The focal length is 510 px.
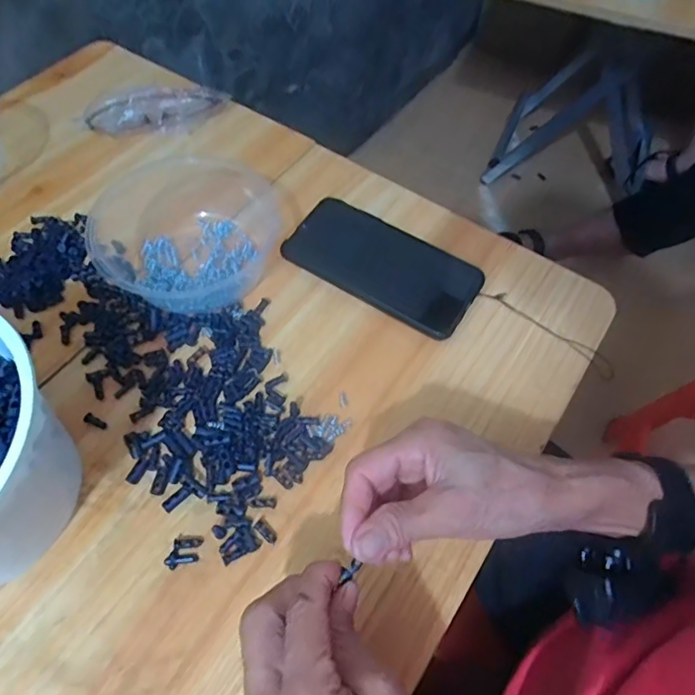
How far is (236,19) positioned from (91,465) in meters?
0.70

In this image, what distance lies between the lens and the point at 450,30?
1211 mm

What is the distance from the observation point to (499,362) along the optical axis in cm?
39.5

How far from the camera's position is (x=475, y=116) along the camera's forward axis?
57.23 inches

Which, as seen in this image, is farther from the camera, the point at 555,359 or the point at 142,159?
the point at 142,159

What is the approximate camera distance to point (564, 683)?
315 mm

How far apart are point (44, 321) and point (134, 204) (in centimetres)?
13.5

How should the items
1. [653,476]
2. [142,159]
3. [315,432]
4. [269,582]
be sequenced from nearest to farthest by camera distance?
[653,476] → [269,582] → [315,432] → [142,159]

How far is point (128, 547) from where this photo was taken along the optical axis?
0.32 metres

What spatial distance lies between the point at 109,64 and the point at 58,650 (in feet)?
1.97

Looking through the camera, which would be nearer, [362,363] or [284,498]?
[284,498]

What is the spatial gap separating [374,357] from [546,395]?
0.437 feet

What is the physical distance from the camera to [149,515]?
0.33 meters

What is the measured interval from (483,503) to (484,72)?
55.87 inches

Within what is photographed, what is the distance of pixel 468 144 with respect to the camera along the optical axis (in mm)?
1522

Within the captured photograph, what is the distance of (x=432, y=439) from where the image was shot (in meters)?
0.27

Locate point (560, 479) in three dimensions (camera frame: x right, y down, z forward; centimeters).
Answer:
(11.1, 6.9, 26.5)

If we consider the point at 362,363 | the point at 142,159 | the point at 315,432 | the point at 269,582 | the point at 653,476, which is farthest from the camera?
the point at 142,159

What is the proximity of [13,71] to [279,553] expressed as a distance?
575mm

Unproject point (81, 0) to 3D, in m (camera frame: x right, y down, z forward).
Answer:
(-0.302, -0.393, 0.575)

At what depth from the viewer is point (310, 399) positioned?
37.6cm

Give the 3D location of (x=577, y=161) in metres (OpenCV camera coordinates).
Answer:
(0.566, -0.457, 1.251)

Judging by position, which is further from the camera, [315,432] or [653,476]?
[315,432]
